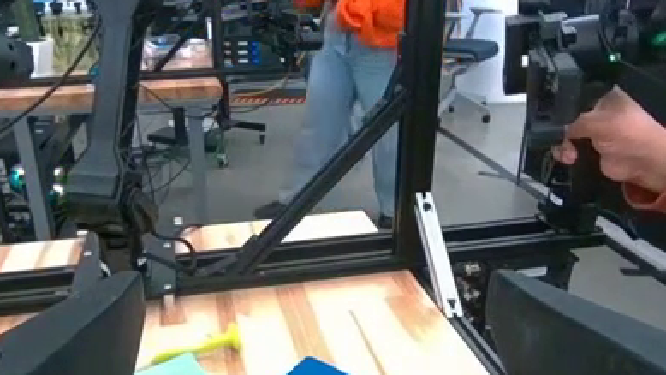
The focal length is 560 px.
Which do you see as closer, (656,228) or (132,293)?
(132,293)

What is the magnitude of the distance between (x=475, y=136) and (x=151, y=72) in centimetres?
247.5

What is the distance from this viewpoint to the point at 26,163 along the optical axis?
1814mm

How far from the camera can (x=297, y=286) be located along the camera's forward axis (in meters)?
0.68

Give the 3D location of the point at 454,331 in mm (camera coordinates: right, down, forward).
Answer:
(128, 155, 608)

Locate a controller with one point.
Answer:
(555, 93)

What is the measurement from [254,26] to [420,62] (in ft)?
4.94

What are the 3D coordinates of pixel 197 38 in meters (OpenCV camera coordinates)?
(-0.594, -0.649, 2.384)

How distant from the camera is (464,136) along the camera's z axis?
383.6 centimetres

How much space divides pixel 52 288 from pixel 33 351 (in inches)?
25.77

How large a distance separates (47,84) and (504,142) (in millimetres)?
2803

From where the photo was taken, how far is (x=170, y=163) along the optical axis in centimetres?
313.0

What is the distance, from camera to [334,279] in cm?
69.6

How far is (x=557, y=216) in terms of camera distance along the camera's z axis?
78.3 centimetres

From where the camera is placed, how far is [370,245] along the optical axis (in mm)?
745

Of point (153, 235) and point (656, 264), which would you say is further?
point (656, 264)

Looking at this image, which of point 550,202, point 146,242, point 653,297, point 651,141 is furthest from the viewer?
point 653,297

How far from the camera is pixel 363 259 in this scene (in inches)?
28.31
